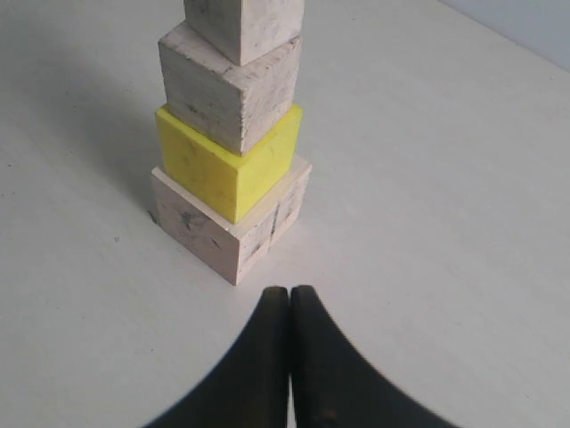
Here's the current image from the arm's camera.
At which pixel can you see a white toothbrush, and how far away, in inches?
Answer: white toothbrush not visible
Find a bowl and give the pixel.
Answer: not found
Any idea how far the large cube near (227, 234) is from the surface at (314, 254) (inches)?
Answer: 4.2 in
